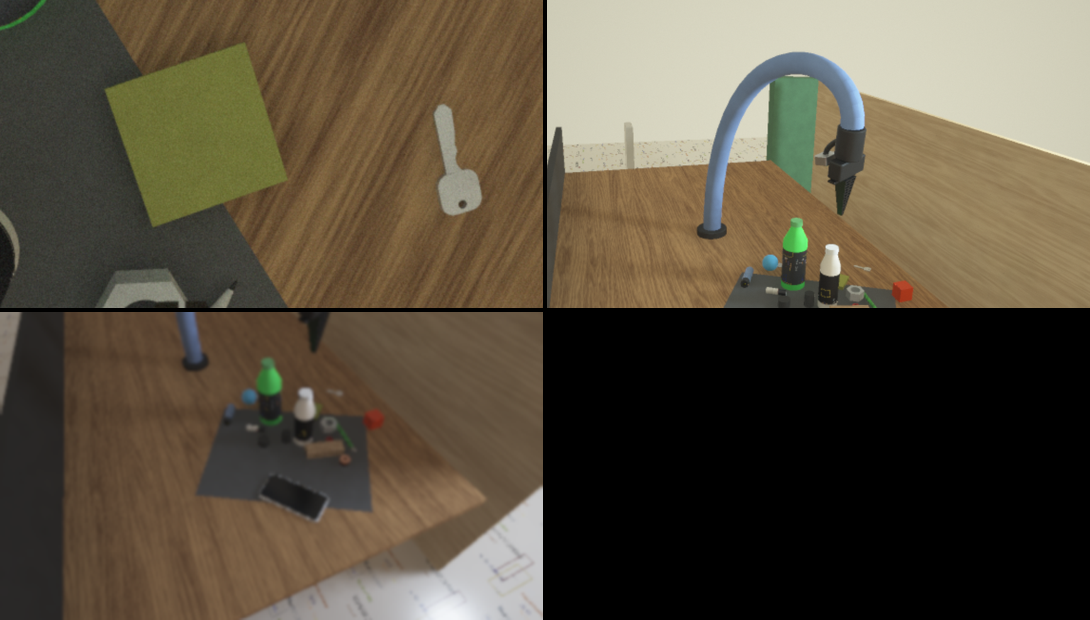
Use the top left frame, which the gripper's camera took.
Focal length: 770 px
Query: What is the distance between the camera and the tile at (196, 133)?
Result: 31.4 centimetres
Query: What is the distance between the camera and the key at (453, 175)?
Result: 34.7 centimetres
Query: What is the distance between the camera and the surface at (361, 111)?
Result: 33.8 centimetres
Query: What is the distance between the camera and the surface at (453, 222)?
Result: 35.3 centimetres
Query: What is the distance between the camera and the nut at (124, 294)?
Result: 30.4 centimetres
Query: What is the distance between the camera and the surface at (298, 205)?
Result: 33.7 centimetres
